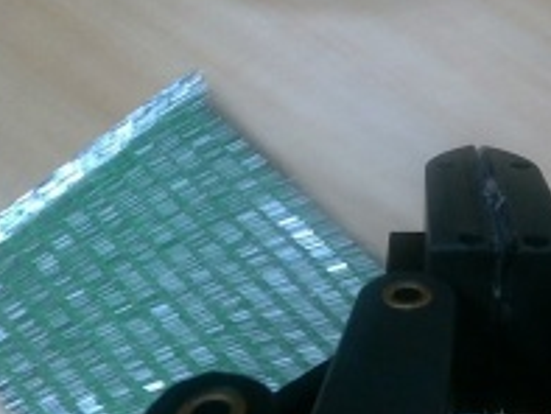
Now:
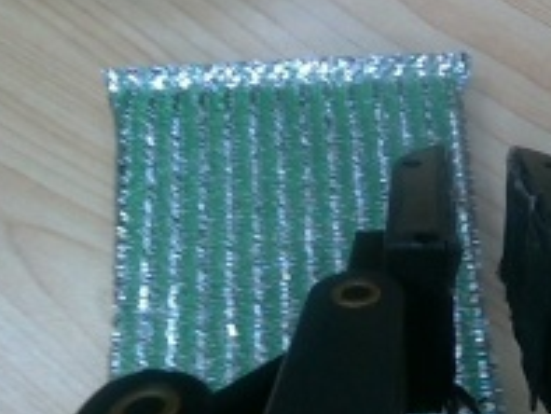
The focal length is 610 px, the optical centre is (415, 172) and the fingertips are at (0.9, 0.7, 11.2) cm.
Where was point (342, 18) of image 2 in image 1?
[505, 21]
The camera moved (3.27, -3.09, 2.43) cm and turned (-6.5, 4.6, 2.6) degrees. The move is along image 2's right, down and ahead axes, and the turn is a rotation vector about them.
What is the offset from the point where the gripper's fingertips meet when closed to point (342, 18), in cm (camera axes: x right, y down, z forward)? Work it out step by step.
Match in image 1: (505, 21)
Lens distortion: small
Without the rotation = (505, 21) rotated by (6.5, -4.6, -2.6) degrees = (449, -56)
Parallax in x = 449 - 342 = 107 px
Pixels from centre = 449 - 415 = 34 px
Depth = (focal length · move right - pixels from centre · move ahead) / parallax = (610 · 3.27 - 34 · 2.43) / 107 = (1994.7 - 82.62) / 107 = 1912.08 / 107 = 17.9 cm
Right of the camera = (x - centre x) · depth / focal length = (342 - 415) · 17.9 / 610 = -2.1 cm
Down from the camera = (y - centre y) · depth / focal length = (18 - 172) · 17.9 / 610 = -4.5 cm
From the fingertips = (right, down, depth) - fingertips = (-2.1, -4.5, 17.9) - (0.9, 0.7, 11.2) = (-3.0, -5.2, 6.7) cm
Would the fingertips close on that exact spot? no
